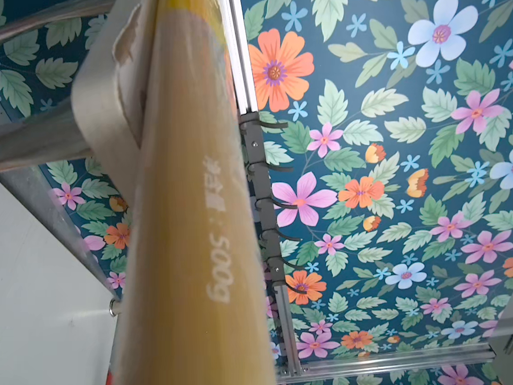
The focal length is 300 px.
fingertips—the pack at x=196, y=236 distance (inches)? about 1.9 in
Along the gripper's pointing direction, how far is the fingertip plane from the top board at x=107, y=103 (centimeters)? about 3.0 cm
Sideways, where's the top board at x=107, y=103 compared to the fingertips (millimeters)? left by 31 mm
